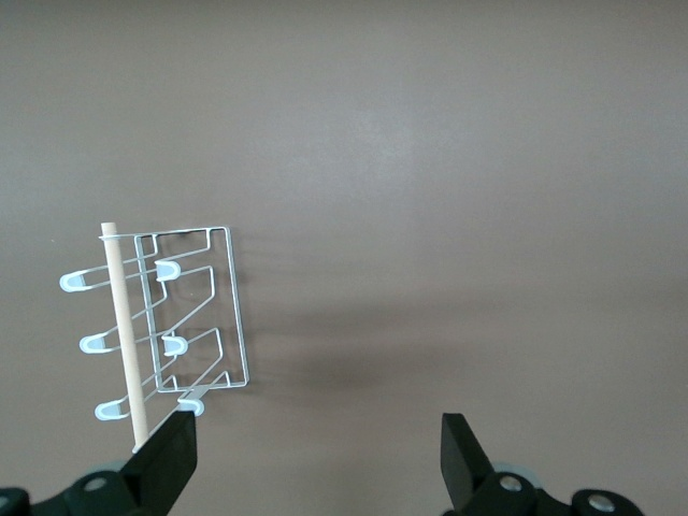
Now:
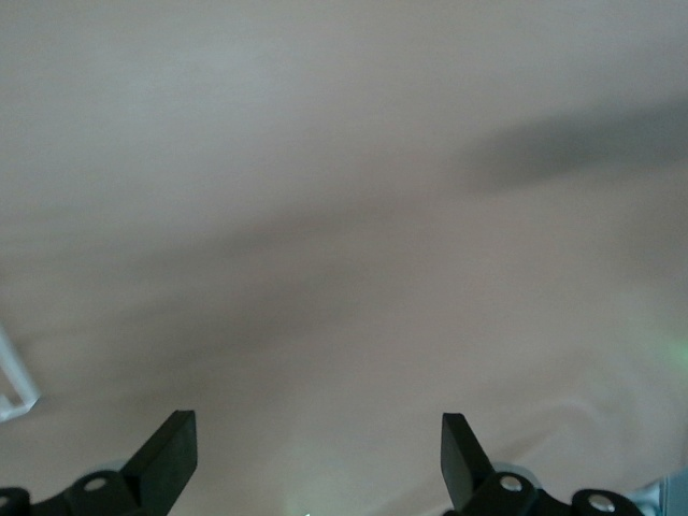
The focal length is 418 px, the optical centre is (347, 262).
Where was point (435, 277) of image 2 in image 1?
[613, 363]
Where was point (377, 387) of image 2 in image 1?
[531, 460]
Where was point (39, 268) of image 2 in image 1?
[279, 277]
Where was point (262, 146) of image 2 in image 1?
[471, 211]
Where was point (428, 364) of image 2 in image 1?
[590, 453]
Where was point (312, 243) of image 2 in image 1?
[496, 302]
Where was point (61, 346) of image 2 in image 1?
[276, 343]
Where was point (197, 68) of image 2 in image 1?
[433, 144]
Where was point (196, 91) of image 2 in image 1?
[428, 161]
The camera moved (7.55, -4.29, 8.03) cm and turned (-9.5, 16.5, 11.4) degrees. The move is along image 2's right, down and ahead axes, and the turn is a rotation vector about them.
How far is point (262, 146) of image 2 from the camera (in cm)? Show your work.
In image 1: (471, 211)
Lens distortion: small
Without the rotation = (471, 211) rotated by (9.5, -16.5, -11.4) degrees = (331, 130)
Disparity in x = 331 - 262 = 69 px
Pixels from centre = 331 - 347 = -16 px
Depth = (focal length * move right - pixels from centre * move ahead) / disparity = (418 * 7.55 - (-16) * 8.03) / 69 = (3155.9 - (-128.48)) / 69 = 3284.38 / 69 = 47.6 cm
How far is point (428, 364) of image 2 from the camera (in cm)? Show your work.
In image 1: (590, 453)
Lens distortion: small
Without the rotation = (590, 453) rotated by (9.5, -16.5, -11.4) degrees = (462, 326)
Disparity in y = 326 - 364 = -38 px
Pixels from centre = 326 - 262 = 64 px
Depth = (focal length * move down - pixels from centre * move ahead) / disparity = (418 * (-4.29) - 64 * 8.03) / (-38) = (-1793.22 - 513.92) / (-38) = -2307.14 / (-38) = 60.7 cm
